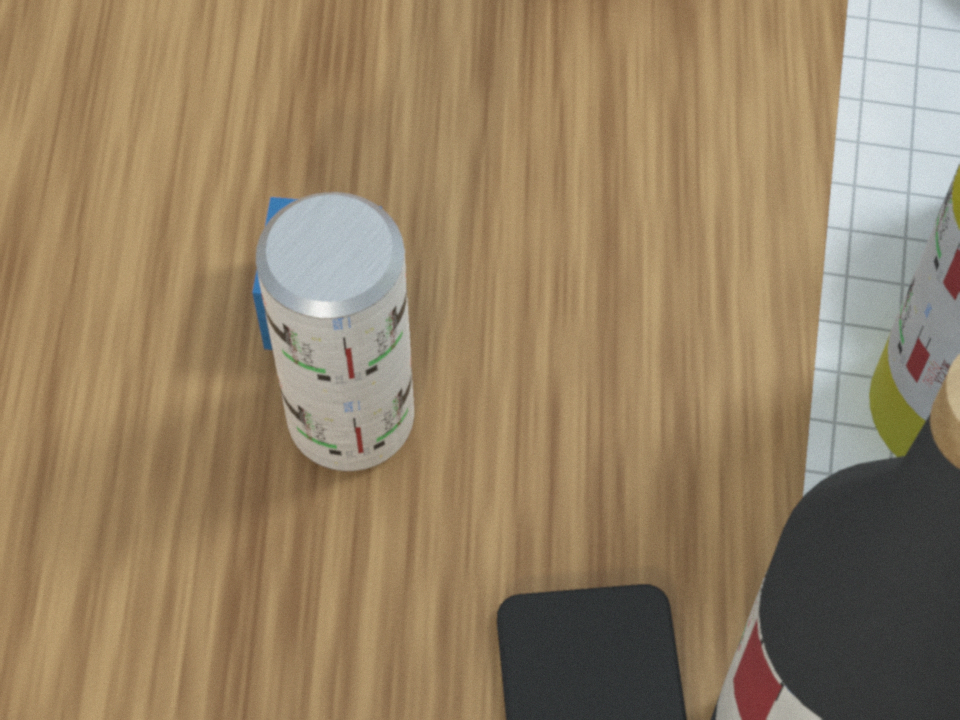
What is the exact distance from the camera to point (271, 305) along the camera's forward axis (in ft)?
2.111

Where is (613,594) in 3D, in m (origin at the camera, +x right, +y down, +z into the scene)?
(0.053, 0.093, 0.711)

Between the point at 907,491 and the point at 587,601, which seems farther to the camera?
the point at 587,601

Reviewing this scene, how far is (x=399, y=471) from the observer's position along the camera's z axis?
2.447 ft

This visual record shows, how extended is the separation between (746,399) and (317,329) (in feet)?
0.698

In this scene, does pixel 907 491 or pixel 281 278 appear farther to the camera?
pixel 281 278

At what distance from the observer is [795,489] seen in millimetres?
743

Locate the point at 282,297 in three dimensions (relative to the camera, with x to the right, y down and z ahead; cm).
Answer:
(-6.9, -2.2, 63.3)

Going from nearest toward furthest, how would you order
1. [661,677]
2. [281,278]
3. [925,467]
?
[925,467] < [281,278] < [661,677]

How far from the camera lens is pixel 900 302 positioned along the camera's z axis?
2.578ft

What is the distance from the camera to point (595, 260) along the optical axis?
2.611 ft

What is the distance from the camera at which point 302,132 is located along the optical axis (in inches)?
32.62

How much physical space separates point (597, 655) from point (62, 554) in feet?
0.719

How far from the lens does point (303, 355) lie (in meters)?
0.659

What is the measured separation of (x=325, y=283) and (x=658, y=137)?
0.250 metres

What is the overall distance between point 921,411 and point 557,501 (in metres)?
0.150

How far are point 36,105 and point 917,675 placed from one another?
51.2 centimetres

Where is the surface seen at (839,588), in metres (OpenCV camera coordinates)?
(0.100, 0.063, 0.498)

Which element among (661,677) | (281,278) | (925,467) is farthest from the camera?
(661,677)

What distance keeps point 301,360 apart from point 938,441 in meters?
0.290

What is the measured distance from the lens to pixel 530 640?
702 millimetres

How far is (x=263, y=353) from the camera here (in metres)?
0.772
